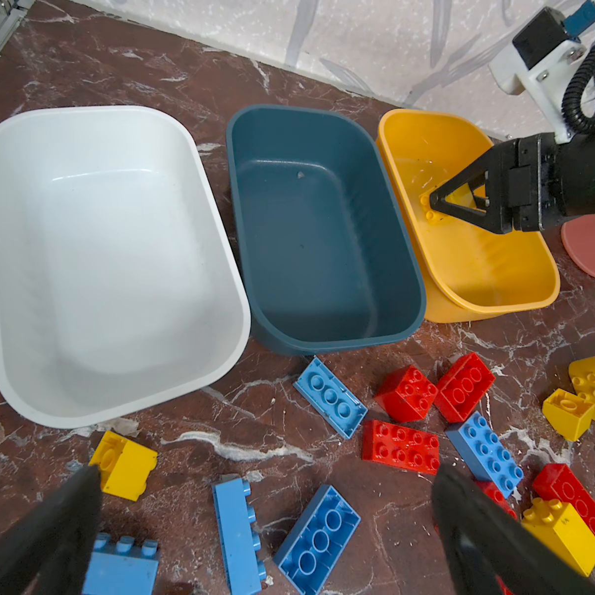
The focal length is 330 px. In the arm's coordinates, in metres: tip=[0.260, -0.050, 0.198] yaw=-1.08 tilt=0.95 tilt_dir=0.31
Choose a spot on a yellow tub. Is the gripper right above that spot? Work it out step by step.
Yellow tub: at (491, 275)
Spot straight below the gripper: (203, 480)
Error right in the image ≈ 0.332 m
Error up in the image ≈ 0.206 m
Image right, in the arm's axes = (cos(yaw), sin(yaw)) = (cos(-1.08), sin(-1.08)) = (0.471, -0.882)
Image up, in the arm's axes = (-sin(yaw), cos(yaw)) = (0.882, 0.471)
Move = error right × image right + error up × image up = 0.332 × (0.471, -0.882) + 0.206 × (0.882, 0.471) = (0.338, -0.196) m
Target = tip + move = (0.260, -0.050) + (0.338, -0.196) = (0.598, -0.246) m
Distance to move = √(0.338² + (-0.196)²) = 0.391 m
Lined up (within 0.02 m)? 0.391 ≥ 0.02, so no
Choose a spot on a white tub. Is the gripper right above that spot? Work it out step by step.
White tub: at (117, 302)
Spot straight below the gripper: (203, 480)
Error right in the image ≈ -0.085 m
Error up in the image ≈ 0.131 m
Image right, in the arm's axes = (cos(yaw), sin(yaw)) = (cos(-1.08), sin(-1.08)) = (0.471, -0.882)
Image up, in the arm's axes = (-sin(yaw), cos(yaw)) = (0.882, 0.471)
Move = error right × image right + error up × image up = -0.085 × (0.471, -0.882) + 0.131 × (0.882, 0.471) = (0.076, 0.137) m
Target = tip + move = (0.260, -0.050) + (0.076, 0.137) = (0.336, 0.087) m
Distance to move = √(0.076² + 0.137²) = 0.157 m
Lined up (within 0.02 m)? 0.157 ≥ 0.02, so no
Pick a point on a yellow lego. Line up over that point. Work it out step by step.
Yellow lego: at (124, 459)
Spot straight below the gripper: (203, 480)
Error right in the image ≈ -0.057 m
Error up in the image ≈ 0.012 m
Image right, in the arm's axes = (cos(yaw), sin(yaw)) = (cos(-1.08), sin(-1.08)) = (0.471, -0.882)
Image up, in the arm's axes = (-sin(yaw), cos(yaw)) = (0.882, 0.471)
Move = error right × image right + error up × image up = -0.057 × (0.471, -0.882) + 0.012 × (0.882, 0.471) = (-0.016, 0.056) m
Target = tip + move = (0.260, -0.050) + (-0.016, 0.056) = (0.244, 0.006) m
Distance to move = √((-0.016)² + 0.056²) = 0.058 m
Lined up already (within 0.02 m)? 0.058 ≥ 0.02, so no
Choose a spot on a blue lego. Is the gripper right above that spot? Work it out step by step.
Blue lego: at (312, 548)
Spot straight below the gripper: (203, 480)
Error right in the image ≈ 0.080 m
Error up in the image ≈ -0.042 m
Image right, in the arm's axes = (cos(yaw), sin(yaw)) = (cos(-1.08), sin(-1.08)) = (0.471, -0.882)
Image up, in the arm's axes = (-sin(yaw), cos(yaw)) = (0.882, 0.471)
Move = error right × image right + error up × image up = 0.080 × (0.471, -0.882) + (-0.042) × (0.882, 0.471) = (0.001, -0.090) m
Target = tip + move = (0.260, -0.050) + (0.001, -0.090) = (0.261, -0.140) m
Distance to move = √(0.001² + (-0.090)²) = 0.090 m
Lined up (within 0.02 m)? 0.090 ≥ 0.02, so no
